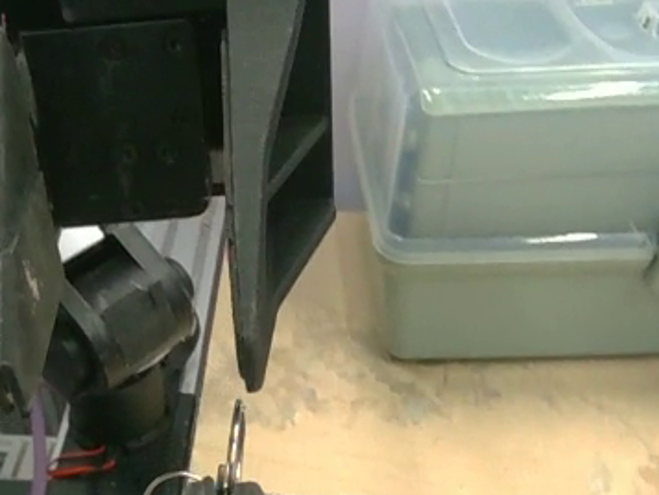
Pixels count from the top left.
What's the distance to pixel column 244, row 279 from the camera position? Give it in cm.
14.2

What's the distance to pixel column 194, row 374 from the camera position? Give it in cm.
55.7

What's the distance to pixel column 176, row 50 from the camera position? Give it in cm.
18.7

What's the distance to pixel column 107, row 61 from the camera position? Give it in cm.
18.6

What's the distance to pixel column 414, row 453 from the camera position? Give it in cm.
52.2

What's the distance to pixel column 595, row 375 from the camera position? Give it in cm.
58.1

